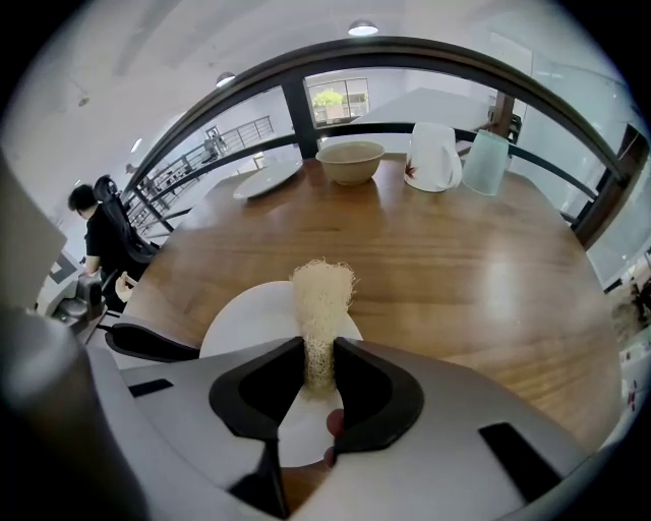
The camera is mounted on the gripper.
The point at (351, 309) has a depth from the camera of 12.8 centimeters.
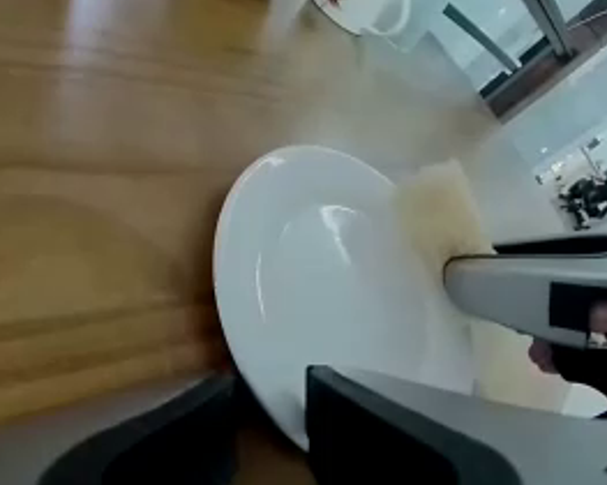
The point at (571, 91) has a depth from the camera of 267.1 centimeters.
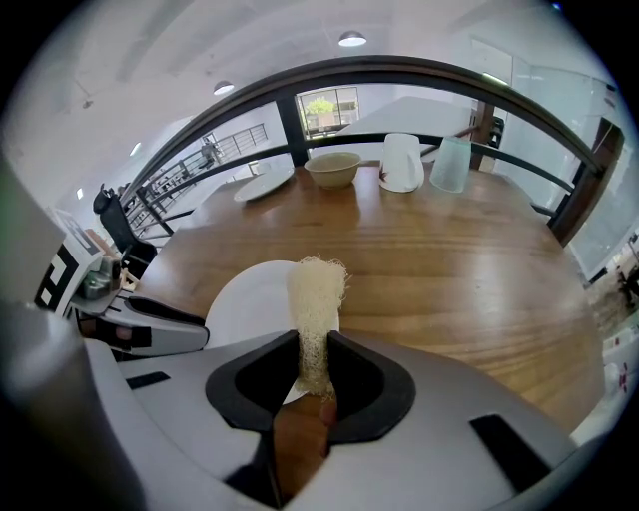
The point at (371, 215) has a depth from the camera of 22.1 centimeters.
